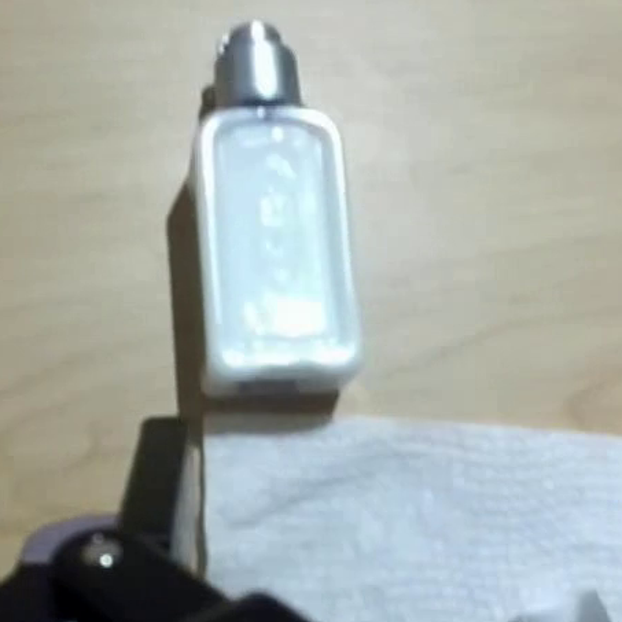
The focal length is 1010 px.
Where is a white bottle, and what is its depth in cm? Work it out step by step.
Pixel: (268, 153)
Endpoints: (265, 26), (283, 393)
Size in the image = √((283 − 265)² + (393 − 26)²) = 367 px
Physical size ≈ 7.8 cm
Distance from the camera = focal length × physical size / size in the image = 1010 × 7.8 / 367 = 21.5 cm
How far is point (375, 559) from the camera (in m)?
0.210
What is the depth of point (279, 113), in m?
0.203
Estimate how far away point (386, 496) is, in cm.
21.3
